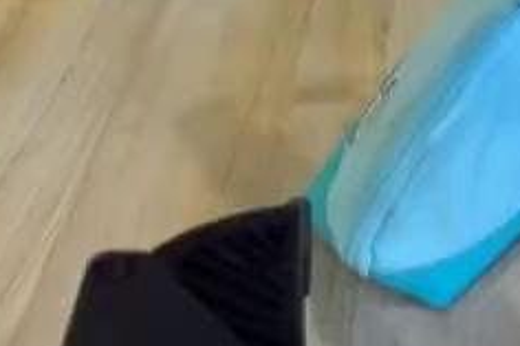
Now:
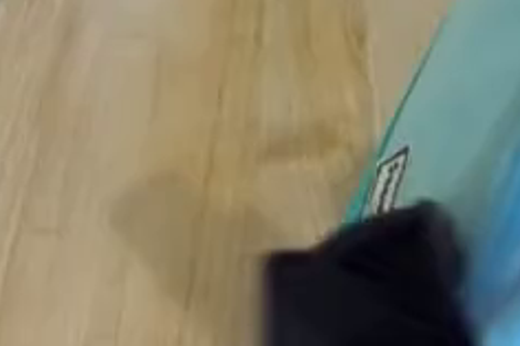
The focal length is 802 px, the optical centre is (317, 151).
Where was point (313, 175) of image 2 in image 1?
[332, 116]
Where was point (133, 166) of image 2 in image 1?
[197, 94]
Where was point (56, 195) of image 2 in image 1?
[136, 106]
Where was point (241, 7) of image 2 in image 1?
out of view
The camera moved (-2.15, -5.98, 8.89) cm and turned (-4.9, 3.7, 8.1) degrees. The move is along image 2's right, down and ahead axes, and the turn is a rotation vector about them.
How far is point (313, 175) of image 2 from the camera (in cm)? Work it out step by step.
In image 1: (332, 116)
Lens distortion: small
Corrected for the turn = (332, 116) rotated by (4.9, -3.7, -8.1) degrees = (270, 49)
Disparity in y = 49 - 175 = -126 px
Pixels from centre = 49 - 151 = -102 px
Depth = (focal length * move down - pixels from centre * move ahead) / disparity = (802 * (-5.98) - (-102) * 8.89) / (-126) = (-4795.96 - (-906.78)) / (-126) = -3889.18 / (-126) = 30.9 cm
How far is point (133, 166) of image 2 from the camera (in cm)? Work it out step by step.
In image 1: (197, 94)
Lens distortion: small
Corrected for the turn = (197, 94) rotated by (4.9, -3.7, -8.1) degrees = (130, 45)
Disparity in y = 45 - 166 = -121 px
Pixels from centre = 45 - 151 = -106 px
Depth = (focal length * move down - pixels from centre * move ahead) / disparity = (802 * (-5.98) - (-106) * 8.89) / (-121) = (-4795.96 - (-942.34)) / (-121) = -3853.62 / (-121) = 31.8 cm
